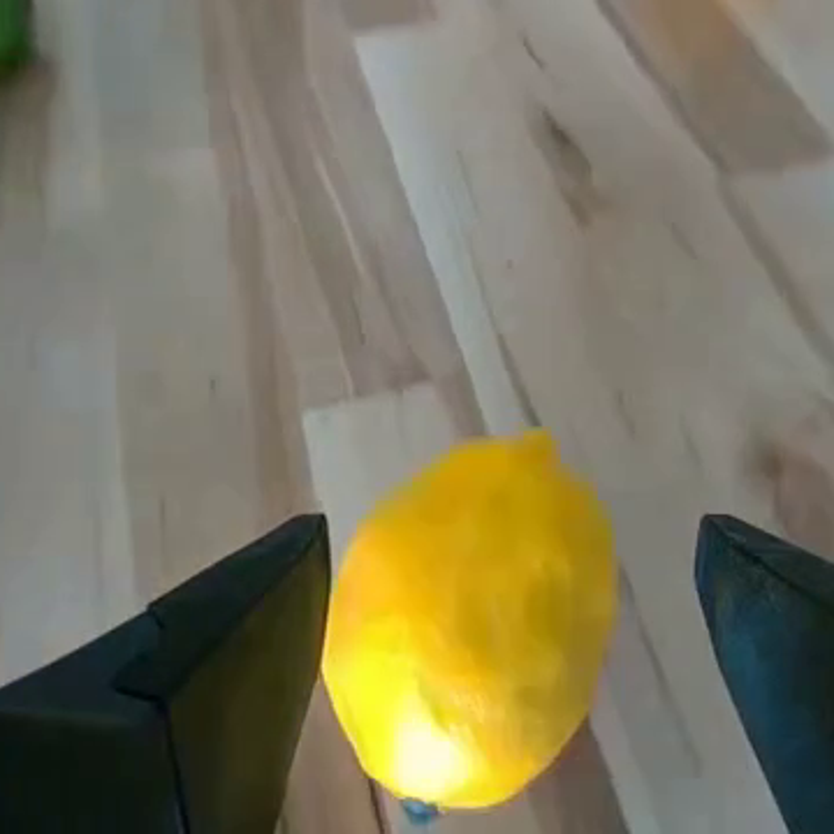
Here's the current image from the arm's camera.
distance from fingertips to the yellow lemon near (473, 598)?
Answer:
13 mm
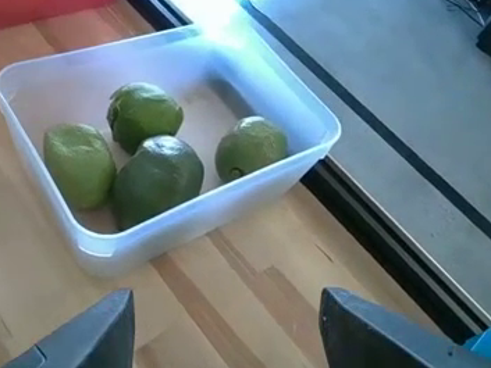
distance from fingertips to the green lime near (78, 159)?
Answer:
183 mm
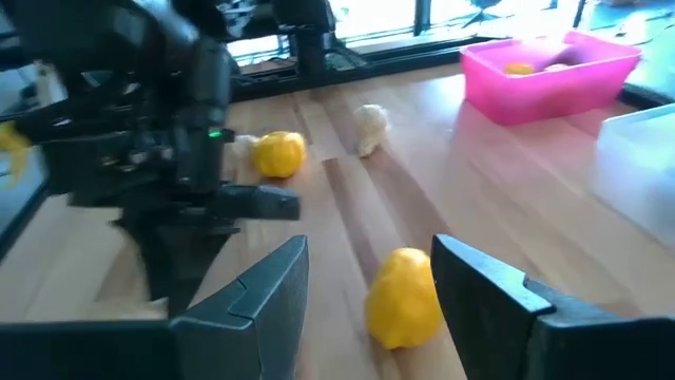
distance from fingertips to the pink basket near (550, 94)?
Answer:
402 mm
